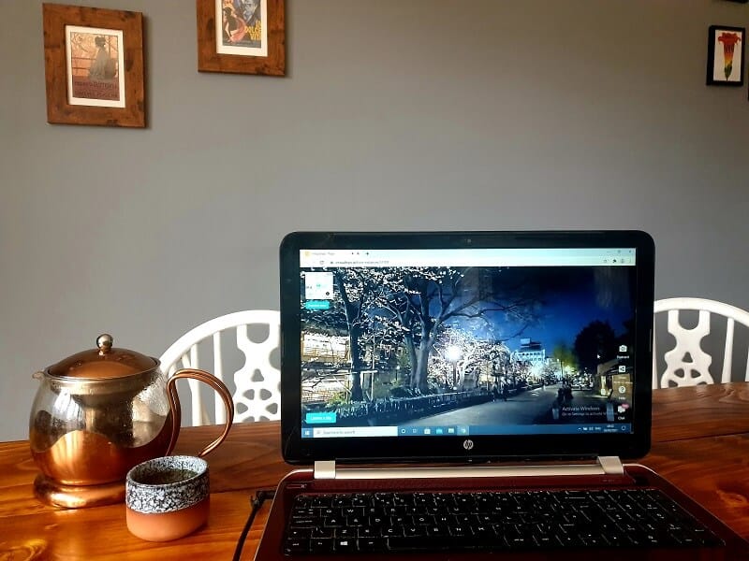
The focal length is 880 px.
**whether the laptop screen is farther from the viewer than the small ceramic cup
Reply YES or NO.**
YES

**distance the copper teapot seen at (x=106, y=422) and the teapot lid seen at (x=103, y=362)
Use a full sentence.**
The straight-line distance between the copper teapot seen at (x=106, y=422) and the teapot lid seen at (x=103, y=362) is 0.060 meters.

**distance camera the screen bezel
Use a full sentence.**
The camera sees the screen bezel at a depth of 0.897 meters.

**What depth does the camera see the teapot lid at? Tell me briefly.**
The depth of the teapot lid is 0.858 meters.

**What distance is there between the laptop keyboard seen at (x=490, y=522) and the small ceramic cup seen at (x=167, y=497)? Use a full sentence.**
The distance from the laptop keyboard seen at (x=490, y=522) to the small ceramic cup seen at (x=167, y=497) is 0.289 meters.

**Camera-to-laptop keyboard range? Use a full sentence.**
The camera is separated from the laptop keyboard by 0.792 meters.

